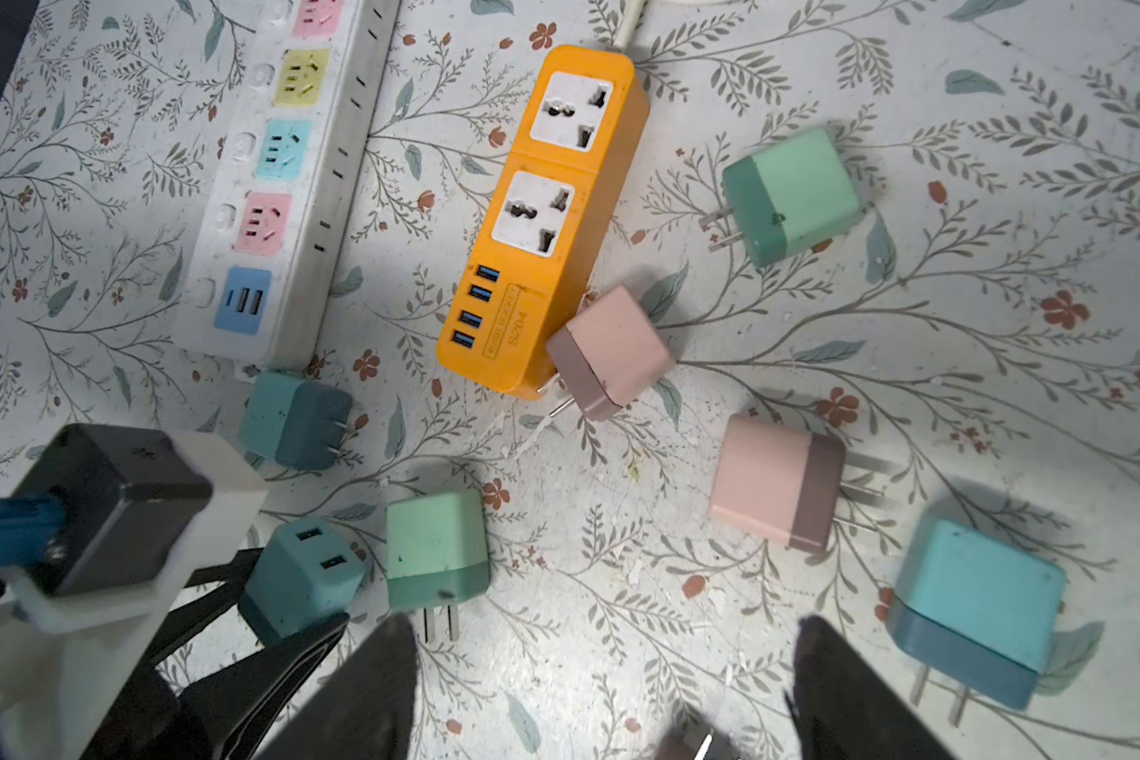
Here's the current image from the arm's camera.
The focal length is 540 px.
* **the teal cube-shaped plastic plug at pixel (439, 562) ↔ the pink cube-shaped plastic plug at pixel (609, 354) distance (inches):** 4.5
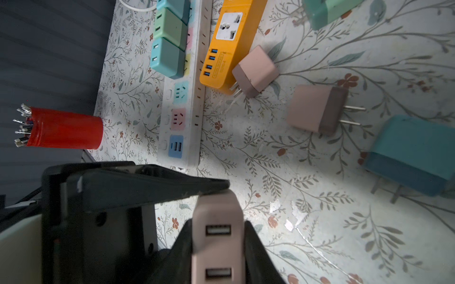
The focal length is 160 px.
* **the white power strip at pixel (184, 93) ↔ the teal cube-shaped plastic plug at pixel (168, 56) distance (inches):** 2.1
